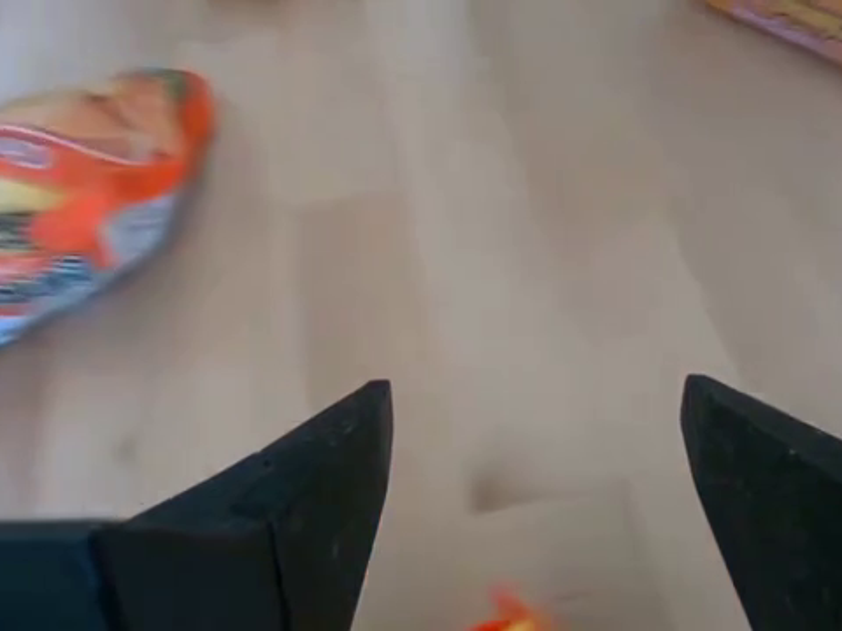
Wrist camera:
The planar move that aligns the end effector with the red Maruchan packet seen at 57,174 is 156 mm to the left and 33 mm up.
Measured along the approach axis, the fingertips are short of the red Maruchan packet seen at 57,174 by 103 mm.
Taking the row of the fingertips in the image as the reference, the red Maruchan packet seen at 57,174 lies above it.
